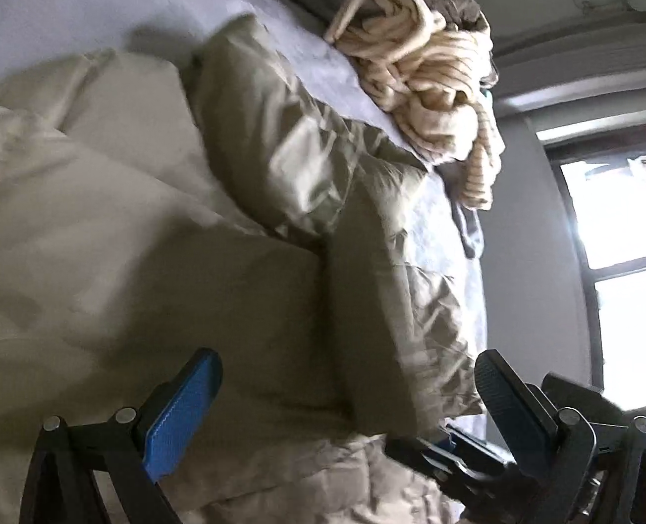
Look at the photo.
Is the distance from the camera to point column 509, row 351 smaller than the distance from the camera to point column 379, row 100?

no

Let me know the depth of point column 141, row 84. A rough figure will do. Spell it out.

five inches

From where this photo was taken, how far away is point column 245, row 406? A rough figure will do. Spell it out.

six inches

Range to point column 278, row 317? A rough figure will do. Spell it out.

seven inches

